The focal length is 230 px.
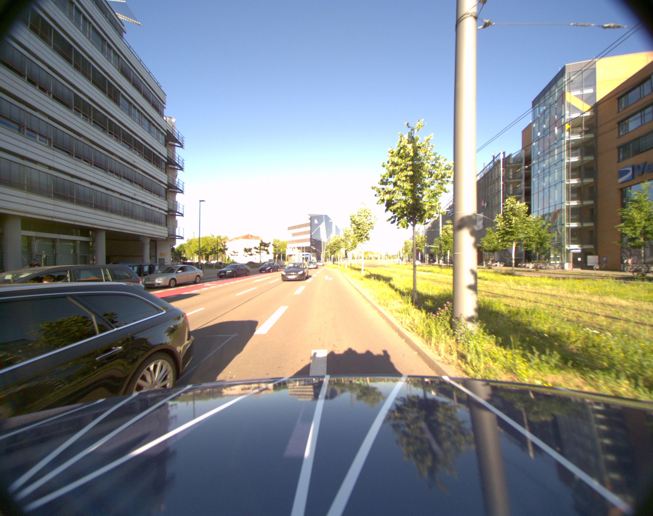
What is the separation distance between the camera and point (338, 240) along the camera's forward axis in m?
41.9

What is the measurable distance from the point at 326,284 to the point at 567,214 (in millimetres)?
42748

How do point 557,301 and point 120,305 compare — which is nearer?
point 120,305

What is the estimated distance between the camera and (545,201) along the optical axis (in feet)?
123

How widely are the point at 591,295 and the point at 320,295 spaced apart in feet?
40.2

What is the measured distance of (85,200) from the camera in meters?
17.3

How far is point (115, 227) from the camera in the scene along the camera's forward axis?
2013cm

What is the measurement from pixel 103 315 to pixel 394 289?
10089 mm

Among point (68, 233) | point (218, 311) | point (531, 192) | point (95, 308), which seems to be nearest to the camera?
point (95, 308)

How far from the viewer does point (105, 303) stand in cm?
219

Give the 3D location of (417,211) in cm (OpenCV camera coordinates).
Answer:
(277, -152, 711)

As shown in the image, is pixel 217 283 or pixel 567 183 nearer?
pixel 217 283

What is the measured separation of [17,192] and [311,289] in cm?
1763

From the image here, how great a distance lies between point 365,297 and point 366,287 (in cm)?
231

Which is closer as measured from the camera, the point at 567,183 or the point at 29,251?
the point at 29,251

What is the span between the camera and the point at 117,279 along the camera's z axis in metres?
7.28

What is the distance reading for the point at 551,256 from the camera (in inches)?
1426

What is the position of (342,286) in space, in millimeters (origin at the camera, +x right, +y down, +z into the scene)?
(897, 1582, 14179)

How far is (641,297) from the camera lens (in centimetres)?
969

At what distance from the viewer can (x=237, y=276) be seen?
24049 millimetres

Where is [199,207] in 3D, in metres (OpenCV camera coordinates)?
(-14.50, -5.95, 25.99)

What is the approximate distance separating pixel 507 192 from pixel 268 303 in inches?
2213

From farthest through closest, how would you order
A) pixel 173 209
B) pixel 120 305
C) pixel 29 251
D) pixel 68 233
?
pixel 173 209
pixel 68 233
pixel 29 251
pixel 120 305
